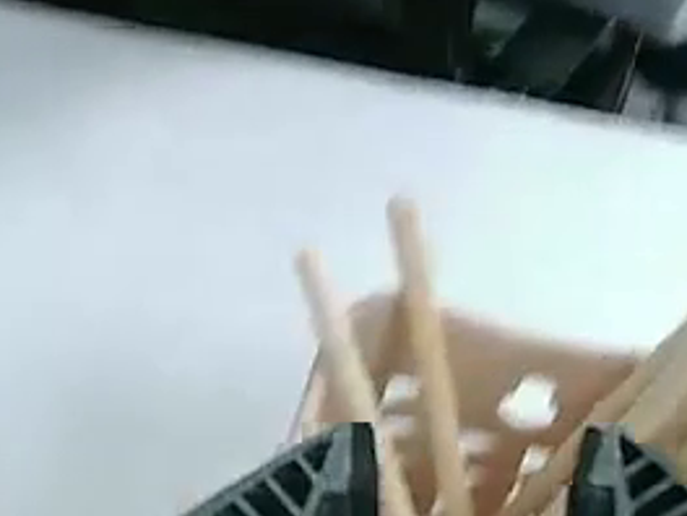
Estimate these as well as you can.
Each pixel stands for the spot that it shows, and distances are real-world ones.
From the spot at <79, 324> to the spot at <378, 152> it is 14.2 centimetres.
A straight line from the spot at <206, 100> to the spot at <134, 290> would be 10.5 centimetres long.
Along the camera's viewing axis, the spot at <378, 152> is 48.2 centimetres out.
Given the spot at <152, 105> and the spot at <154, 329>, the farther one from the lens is the spot at <152, 105>.
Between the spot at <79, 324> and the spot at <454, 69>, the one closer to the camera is the spot at <79, 324>.
